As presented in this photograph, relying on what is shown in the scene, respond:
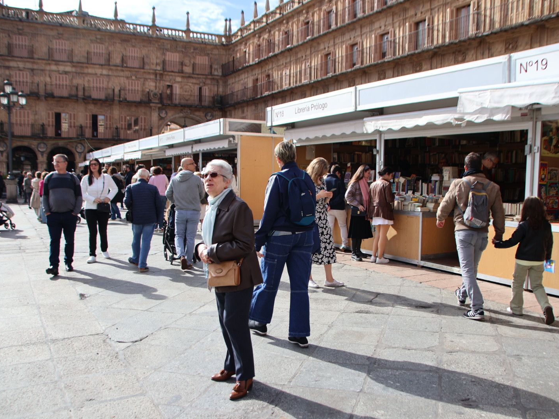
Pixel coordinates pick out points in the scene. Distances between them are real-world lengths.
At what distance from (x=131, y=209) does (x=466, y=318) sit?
4669 millimetres

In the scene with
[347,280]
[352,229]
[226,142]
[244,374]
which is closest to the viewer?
[244,374]

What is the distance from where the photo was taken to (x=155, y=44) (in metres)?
43.2

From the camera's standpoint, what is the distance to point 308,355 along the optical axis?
12.1 ft

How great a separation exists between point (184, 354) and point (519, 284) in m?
3.24

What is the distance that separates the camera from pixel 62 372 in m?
3.44

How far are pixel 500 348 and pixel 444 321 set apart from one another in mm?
724

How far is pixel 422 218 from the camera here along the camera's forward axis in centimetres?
711

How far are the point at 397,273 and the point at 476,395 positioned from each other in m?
3.69

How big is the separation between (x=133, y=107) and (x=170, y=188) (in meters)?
38.8

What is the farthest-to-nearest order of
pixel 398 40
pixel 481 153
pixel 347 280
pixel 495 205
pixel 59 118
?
1. pixel 59 118
2. pixel 398 40
3. pixel 481 153
4. pixel 347 280
5. pixel 495 205

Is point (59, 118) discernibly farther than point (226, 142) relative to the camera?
Yes

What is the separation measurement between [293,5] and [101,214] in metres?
32.9

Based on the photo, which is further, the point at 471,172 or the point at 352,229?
the point at 352,229

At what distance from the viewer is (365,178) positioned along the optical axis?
762 centimetres

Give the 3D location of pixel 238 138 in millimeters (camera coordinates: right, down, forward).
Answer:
(-1039, -1794, 11960)

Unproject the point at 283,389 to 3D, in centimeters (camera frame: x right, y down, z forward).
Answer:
(3, 119, 312)

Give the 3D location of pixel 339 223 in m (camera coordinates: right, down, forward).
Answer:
(1.04, 0.24, 8.20)

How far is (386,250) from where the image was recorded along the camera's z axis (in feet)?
25.3

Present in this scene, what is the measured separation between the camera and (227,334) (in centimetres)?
311

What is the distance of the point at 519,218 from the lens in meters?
5.80

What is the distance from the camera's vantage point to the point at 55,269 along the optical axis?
21.1 ft
